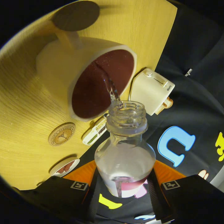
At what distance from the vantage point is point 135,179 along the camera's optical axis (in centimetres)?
7.7

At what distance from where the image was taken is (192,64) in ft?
2.16

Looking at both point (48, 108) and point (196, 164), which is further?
point (196, 164)

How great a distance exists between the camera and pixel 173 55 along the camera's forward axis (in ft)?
2.41

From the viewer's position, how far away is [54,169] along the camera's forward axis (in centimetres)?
28.4

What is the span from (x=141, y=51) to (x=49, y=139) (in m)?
0.41

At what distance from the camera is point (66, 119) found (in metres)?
0.24

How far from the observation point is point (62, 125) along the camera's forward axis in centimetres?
23.3

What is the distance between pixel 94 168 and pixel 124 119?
0.08 metres

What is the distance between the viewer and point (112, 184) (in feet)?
0.29

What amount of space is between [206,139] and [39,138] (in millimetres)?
1113

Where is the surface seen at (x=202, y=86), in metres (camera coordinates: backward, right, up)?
(-0.734, 0.956, 0.340)

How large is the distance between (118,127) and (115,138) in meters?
0.01

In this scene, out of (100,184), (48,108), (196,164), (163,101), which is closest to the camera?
(100,184)

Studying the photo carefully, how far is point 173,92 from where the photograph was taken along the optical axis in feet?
2.54

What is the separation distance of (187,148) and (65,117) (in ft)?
2.84

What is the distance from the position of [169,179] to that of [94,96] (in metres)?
0.13

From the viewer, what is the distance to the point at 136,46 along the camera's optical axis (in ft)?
0.79

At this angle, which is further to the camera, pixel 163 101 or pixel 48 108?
pixel 163 101

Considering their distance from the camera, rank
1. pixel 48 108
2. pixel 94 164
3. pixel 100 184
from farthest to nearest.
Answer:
pixel 48 108, pixel 94 164, pixel 100 184

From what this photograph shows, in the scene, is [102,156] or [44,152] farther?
[44,152]

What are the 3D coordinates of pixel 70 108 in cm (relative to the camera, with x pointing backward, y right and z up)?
(-7.9, -3.4, 0.4)

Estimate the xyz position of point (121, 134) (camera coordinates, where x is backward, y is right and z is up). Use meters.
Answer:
(-0.078, 0.007, -0.020)
